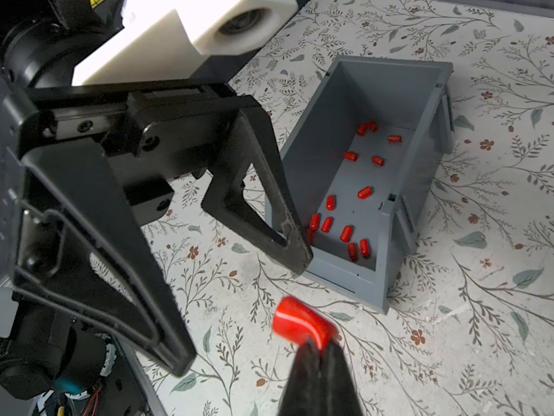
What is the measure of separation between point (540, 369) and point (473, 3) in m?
0.527

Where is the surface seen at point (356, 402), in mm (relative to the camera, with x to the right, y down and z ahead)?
(16, 36, 77)

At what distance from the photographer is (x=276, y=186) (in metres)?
0.197

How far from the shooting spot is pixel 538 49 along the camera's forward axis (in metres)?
0.460

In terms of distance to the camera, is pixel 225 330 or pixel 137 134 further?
pixel 225 330

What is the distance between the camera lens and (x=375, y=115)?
504 millimetres

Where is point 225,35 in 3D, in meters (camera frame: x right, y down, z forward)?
(-0.017, -0.055, 0.123)

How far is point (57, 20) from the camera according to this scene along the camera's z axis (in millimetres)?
182

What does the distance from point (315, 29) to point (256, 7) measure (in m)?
0.671

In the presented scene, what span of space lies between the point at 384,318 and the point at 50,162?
1.142ft

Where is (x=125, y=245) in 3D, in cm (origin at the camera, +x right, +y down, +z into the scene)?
(-5.3, 1.1, 14.2)

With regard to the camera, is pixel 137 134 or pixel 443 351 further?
pixel 443 351

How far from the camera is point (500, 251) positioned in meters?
0.373

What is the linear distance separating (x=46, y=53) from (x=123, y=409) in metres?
0.425

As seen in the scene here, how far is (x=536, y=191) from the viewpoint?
0.380 m

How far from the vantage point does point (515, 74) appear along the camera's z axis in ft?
1.507

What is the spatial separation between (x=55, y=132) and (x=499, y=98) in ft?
1.661

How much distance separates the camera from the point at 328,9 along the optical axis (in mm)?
732

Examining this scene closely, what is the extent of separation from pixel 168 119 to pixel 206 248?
0.414m

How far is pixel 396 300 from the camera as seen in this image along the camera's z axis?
402mm

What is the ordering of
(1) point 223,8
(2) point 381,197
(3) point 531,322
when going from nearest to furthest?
(1) point 223,8, (3) point 531,322, (2) point 381,197

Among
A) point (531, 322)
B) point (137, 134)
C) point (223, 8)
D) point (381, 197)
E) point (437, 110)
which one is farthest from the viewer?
point (381, 197)

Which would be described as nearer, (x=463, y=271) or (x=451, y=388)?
(x=451, y=388)
